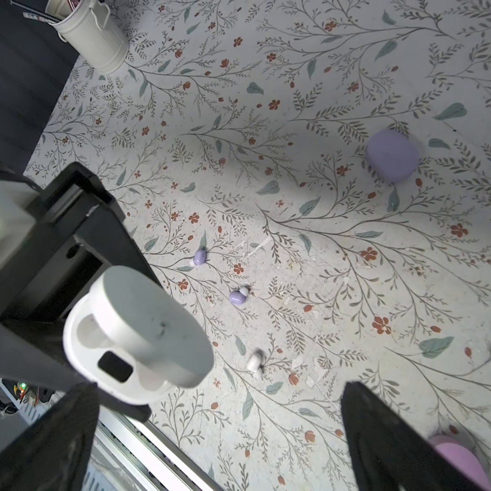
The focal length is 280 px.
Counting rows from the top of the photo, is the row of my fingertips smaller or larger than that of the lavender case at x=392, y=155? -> larger
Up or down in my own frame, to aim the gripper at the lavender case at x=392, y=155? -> up
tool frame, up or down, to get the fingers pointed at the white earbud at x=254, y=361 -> down
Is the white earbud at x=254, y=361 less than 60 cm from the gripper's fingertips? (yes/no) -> yes
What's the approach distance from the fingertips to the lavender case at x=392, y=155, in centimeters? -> 26.0 cm
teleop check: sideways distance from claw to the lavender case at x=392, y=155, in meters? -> 0.191 m to the right
